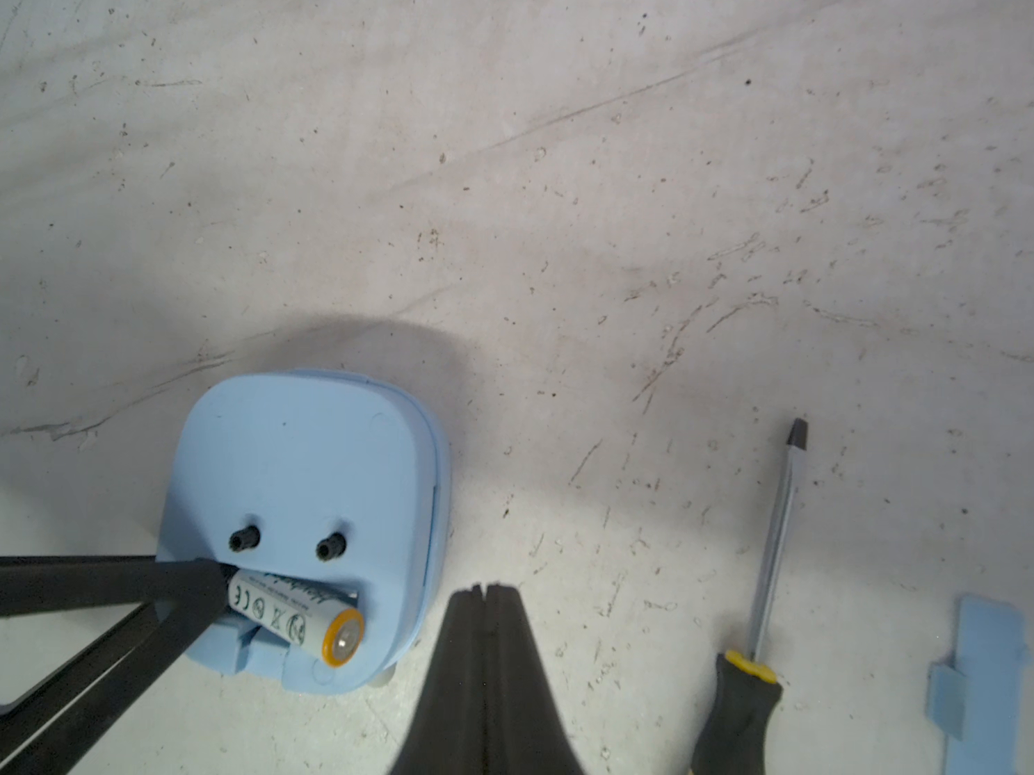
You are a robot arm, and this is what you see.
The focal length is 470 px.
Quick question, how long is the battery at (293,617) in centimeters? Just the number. 4.6
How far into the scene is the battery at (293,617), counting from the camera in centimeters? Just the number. 13.8
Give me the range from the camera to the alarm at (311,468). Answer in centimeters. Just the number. 14.9
